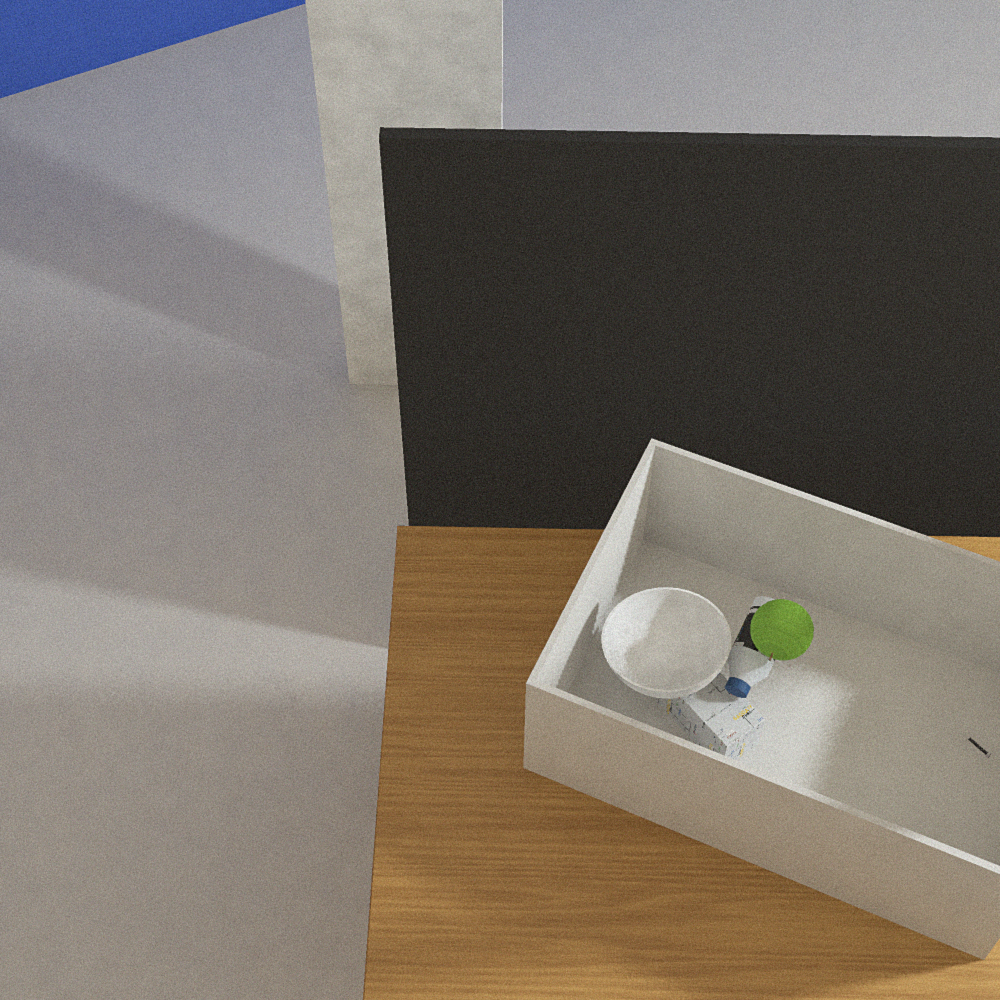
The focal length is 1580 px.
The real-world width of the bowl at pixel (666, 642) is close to 0.15 m.
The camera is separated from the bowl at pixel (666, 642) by 2.05 m.
